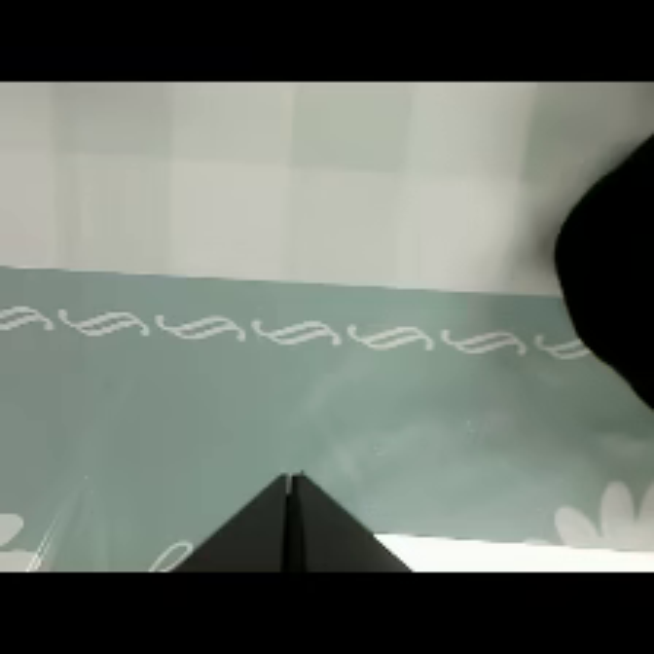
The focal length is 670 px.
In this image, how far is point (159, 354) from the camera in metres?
0.266

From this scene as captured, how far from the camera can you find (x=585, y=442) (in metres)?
0.291

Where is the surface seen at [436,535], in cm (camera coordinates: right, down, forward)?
(6.9, 7.9, 30.5)

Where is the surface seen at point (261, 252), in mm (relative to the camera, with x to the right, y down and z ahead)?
(-9, -43, 257)

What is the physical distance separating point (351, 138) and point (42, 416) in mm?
165

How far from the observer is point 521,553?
0.311 metres

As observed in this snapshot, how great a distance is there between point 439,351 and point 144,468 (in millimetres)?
133

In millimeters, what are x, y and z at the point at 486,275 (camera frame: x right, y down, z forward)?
(80, -34, 264)

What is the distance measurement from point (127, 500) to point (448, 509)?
142 mm

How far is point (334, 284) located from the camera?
26.3cm

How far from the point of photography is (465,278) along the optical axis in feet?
0.866

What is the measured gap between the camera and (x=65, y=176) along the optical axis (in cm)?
24.4

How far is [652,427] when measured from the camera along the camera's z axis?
291 millimetres

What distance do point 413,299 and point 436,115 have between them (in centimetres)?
6.8

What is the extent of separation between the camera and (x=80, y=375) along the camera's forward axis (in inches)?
10.60

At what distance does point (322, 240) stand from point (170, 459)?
4.39 inches

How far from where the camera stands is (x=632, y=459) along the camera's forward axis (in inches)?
11.65

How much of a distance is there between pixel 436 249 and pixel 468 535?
13.4 cm
